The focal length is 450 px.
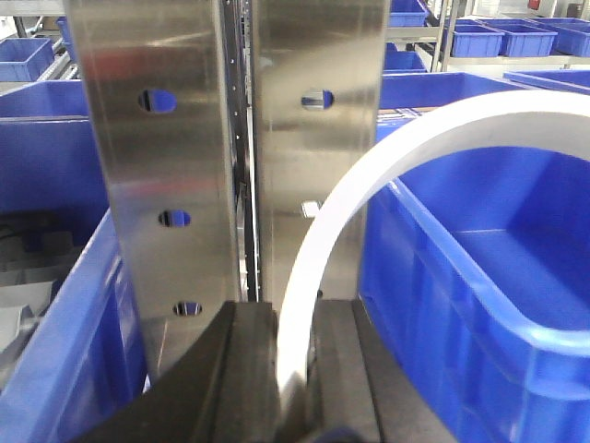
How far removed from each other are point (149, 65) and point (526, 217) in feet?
2.047

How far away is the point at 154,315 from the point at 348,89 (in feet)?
0.445

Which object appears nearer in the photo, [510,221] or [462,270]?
[462,270]

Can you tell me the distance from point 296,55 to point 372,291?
35.4 cm

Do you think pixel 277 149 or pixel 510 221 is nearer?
pixel 277 149

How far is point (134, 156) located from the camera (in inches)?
6.75

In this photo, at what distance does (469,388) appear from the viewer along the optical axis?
0.859 ft

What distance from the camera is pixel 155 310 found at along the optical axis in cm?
21.4

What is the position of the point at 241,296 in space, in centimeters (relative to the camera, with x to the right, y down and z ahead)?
(-2.3, 5.0, 24.4)

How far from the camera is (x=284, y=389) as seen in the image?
0.088 metres

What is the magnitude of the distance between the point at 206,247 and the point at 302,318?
10.3 cm

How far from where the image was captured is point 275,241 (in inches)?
7.78

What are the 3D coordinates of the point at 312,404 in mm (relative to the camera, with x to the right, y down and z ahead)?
(5, 36, 82)

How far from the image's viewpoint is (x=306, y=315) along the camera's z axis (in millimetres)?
101

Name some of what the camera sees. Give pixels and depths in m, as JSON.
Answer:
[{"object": "white pipe", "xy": [318, 249], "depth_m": 0.114}]

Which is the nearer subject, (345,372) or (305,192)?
(345,372)

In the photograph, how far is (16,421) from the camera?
6.25 inches

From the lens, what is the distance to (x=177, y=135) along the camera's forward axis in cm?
16.9
